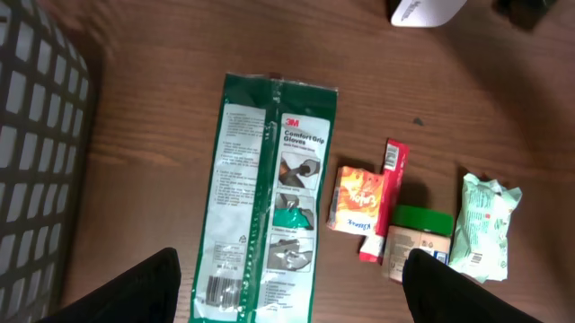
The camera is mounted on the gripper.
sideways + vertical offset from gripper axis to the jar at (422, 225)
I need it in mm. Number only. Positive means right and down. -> [142, 126]
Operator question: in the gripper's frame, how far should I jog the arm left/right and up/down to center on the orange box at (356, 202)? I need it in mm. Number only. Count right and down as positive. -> [77, 118]
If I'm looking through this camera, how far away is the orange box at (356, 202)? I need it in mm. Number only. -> 336
